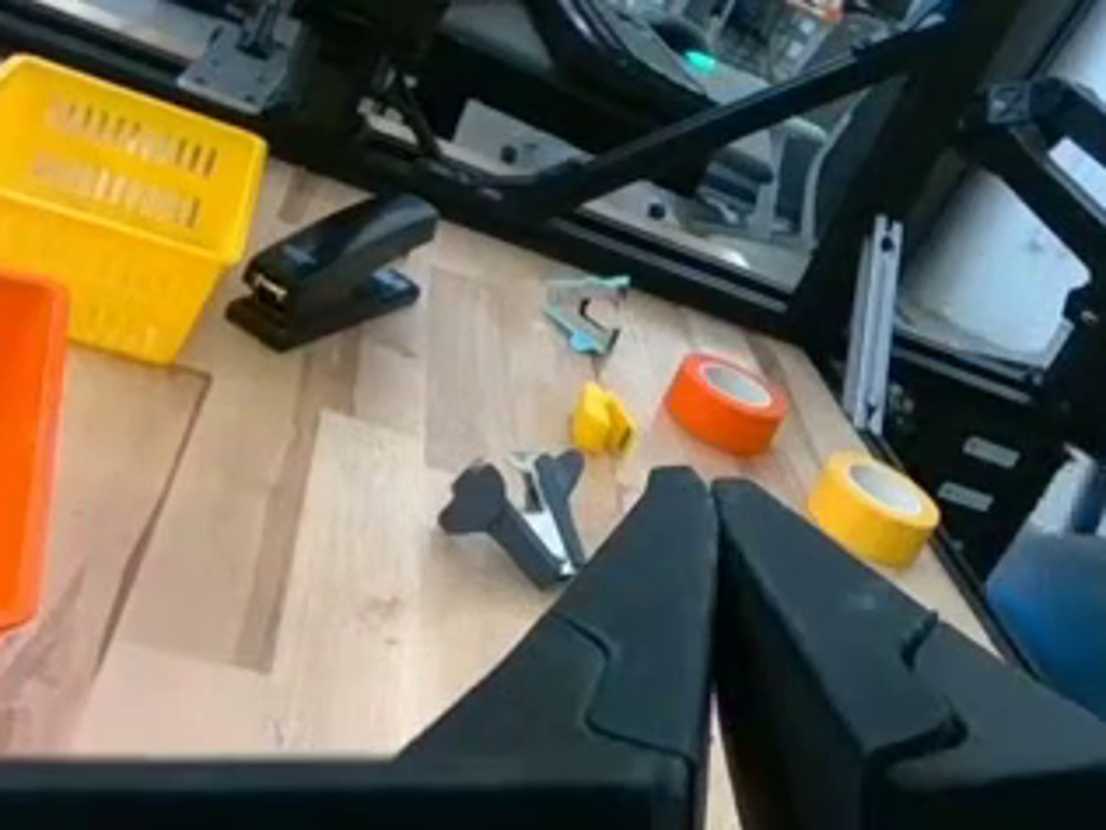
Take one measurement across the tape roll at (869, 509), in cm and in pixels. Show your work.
Actual size: about 6.0 cm
Edges: (816, 483), (925, 538)
Size in the image = sqrt((925 - 816)^2 + (538 - 483)^2) = 122 px
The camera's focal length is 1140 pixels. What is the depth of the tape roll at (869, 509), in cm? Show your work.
Distance from the camera = focal length * actual size / size in the image = 1140 * 6.0 / 122 = 56.1 cm
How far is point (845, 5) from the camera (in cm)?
358.7
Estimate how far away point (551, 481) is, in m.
0.44
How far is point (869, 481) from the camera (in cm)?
60.0
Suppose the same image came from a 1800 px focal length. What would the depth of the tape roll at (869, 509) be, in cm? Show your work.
Distance from the camera = focal length * actual size / size in the image = 1800 * 6.0 / 122 = 88.5 cm
